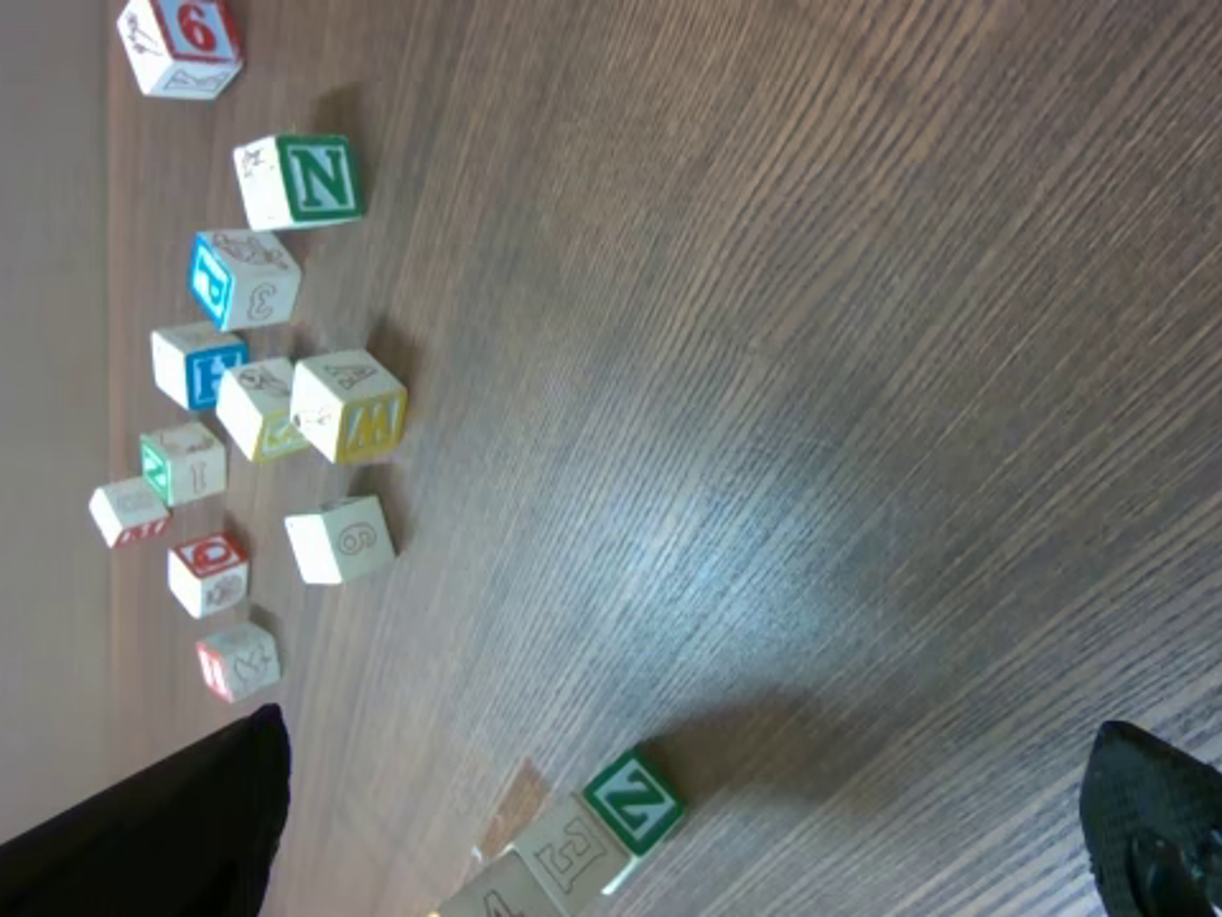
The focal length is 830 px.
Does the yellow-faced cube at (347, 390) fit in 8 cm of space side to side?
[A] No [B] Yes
B

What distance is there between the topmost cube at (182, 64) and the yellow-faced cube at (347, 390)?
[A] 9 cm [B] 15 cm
B

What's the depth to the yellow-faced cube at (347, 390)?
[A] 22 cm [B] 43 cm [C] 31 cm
C

